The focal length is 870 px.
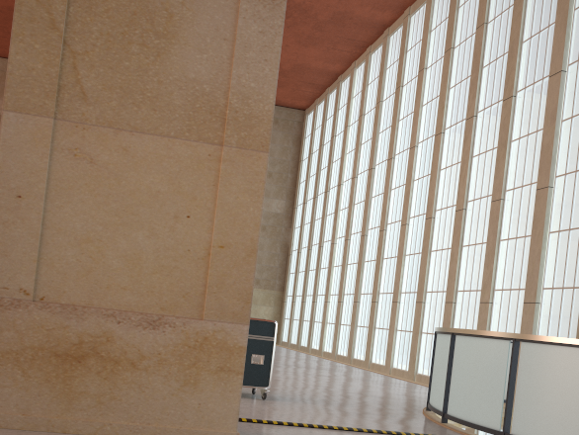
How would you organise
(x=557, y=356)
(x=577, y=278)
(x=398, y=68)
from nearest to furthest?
(x=557, y=356)
(x=577, y=278)
(x=398, y=68)

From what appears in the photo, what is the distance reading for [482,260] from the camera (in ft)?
99.9

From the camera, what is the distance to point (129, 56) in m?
10.4

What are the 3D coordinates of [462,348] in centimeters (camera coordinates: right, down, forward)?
(305, 229, 1514)

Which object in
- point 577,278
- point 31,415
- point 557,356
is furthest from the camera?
point 577,278

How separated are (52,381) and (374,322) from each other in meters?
32.7

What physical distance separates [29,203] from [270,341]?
748 centimetres

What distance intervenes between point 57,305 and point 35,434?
1453 millimetres

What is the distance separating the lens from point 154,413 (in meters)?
10.1

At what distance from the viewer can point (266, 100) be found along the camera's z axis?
10666mm

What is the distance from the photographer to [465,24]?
35.8m

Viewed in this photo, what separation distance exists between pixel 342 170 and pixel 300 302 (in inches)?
448

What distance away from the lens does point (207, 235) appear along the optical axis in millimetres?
10407

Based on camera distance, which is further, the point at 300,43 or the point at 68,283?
the point at 300,43

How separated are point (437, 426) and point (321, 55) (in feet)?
132

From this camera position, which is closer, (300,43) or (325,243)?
(300,43)

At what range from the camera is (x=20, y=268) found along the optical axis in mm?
9936

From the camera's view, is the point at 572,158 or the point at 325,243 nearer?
the point at 572,158

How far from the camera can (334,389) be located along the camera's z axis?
2150cm

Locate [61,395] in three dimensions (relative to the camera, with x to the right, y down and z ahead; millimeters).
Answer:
(-2585, 2023, 9883)

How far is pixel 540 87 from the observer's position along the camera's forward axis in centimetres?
2811

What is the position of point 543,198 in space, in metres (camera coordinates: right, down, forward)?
(7.68, -0.58, 26.33)

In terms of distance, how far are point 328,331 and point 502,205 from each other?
22940mm
